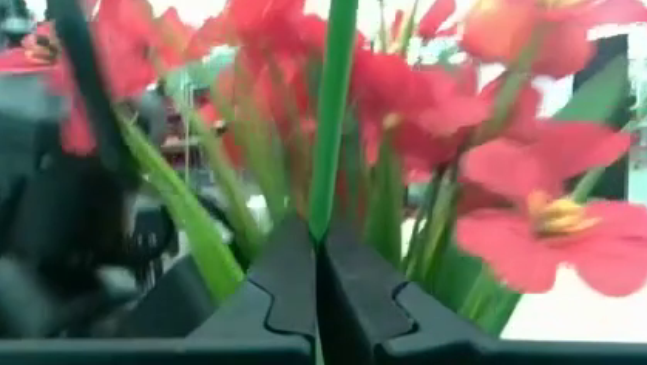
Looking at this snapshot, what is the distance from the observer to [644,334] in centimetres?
60.8

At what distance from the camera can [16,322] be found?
7.34 inches

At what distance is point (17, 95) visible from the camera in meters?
0.168

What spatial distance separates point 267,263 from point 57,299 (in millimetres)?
142

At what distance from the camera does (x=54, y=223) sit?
0.607ft

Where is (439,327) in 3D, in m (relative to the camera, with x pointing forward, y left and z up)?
(0.065, -0.014, -0.018)

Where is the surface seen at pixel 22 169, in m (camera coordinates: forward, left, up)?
(0.177, 0.114, 0.005)

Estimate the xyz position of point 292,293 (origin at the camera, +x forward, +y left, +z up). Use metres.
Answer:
(0.071, 0.005, -0.015)

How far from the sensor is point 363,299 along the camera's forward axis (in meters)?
0.072

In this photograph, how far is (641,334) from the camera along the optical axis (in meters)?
0.608

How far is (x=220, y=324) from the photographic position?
0.062m

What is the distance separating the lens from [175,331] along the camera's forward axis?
0.165m

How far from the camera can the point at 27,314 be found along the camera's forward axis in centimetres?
18.4
